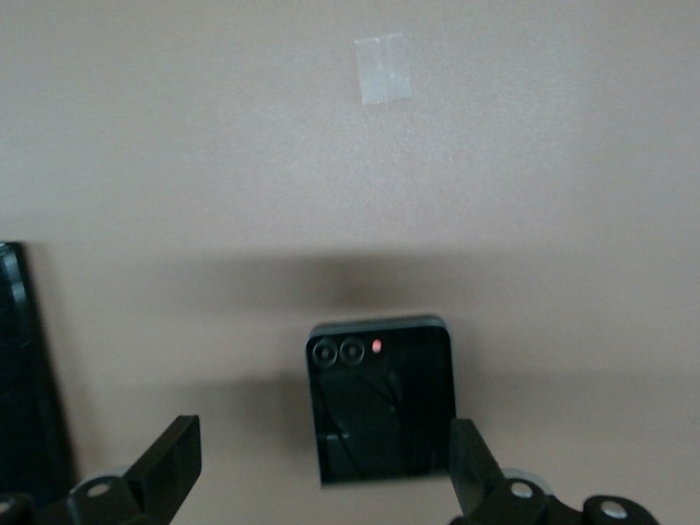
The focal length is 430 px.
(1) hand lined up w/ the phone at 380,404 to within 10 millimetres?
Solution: nope
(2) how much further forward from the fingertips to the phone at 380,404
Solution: ~4 centimetres
